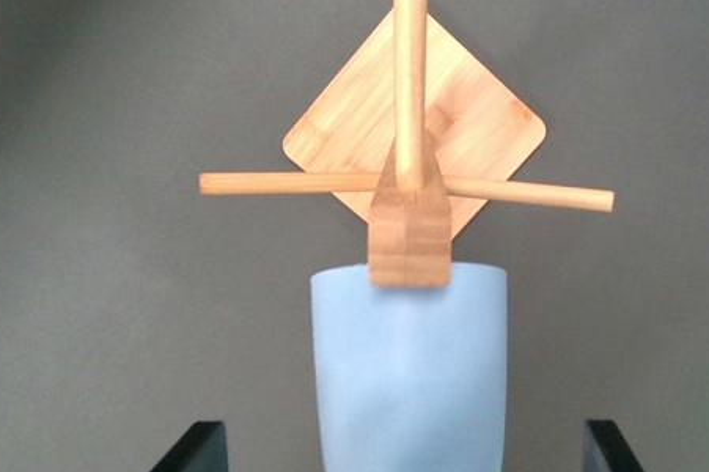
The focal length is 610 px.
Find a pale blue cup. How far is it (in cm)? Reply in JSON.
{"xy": [409, 359], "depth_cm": 20.4}
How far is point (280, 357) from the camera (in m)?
0.557
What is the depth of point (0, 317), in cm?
53.9
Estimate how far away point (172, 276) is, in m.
0.536
